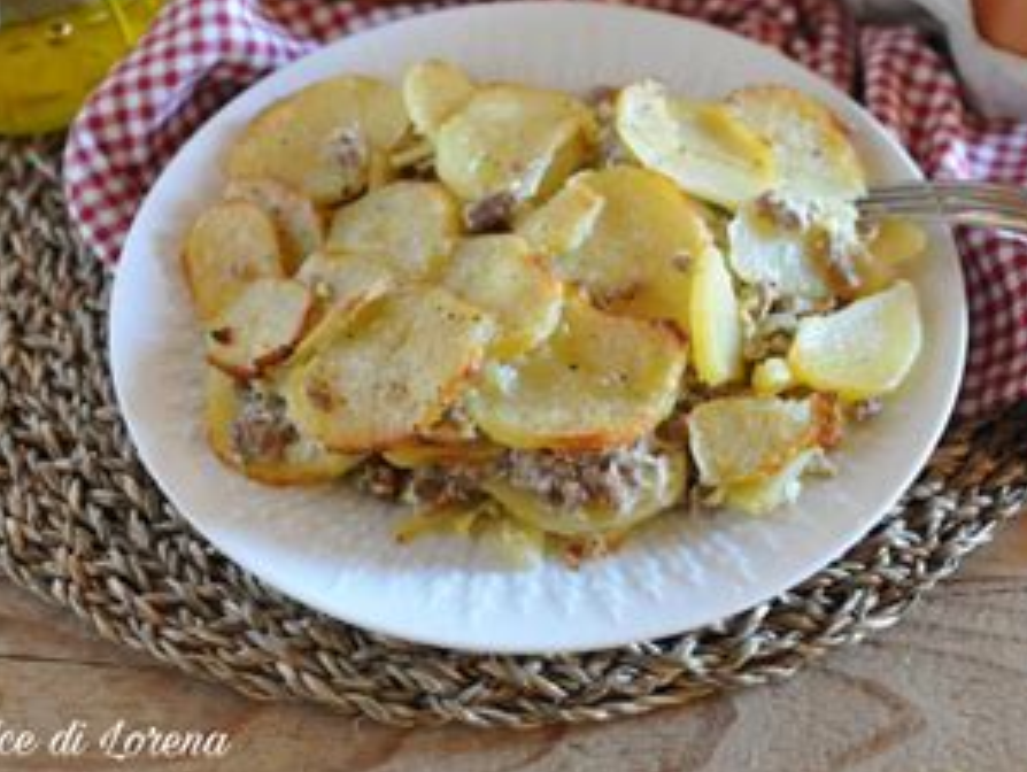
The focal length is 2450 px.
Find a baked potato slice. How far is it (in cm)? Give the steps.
Location: (584, 384)
Opposite edges: (470, 415), (684, 353)
Size in pixels = √((684 − 470)² + (415 − 353)²) = 223 px
Physical size ≈ 6.0 cm
Depth = focal length × physical size ÷ size in pixels = 2450 × 6.0 ÷ 223 = 65.9 cm
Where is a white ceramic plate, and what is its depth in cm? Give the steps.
Location: (456, 570)
Opposite edges: (112, 363), (952, 384)
Size in pixels = √((952 − 112)² + (384 − 363)²) = 840 px
Physical size ≈ 22.9 cm
Depth = focal length × physical size ÷ size in pixels = 2450 × 22.9 ÷ 840 = 66.8 cm
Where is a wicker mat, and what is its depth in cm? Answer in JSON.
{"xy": [125, 556], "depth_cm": 69.5}
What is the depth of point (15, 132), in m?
0.806
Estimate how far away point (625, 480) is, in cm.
65.7
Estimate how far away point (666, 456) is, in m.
0.666
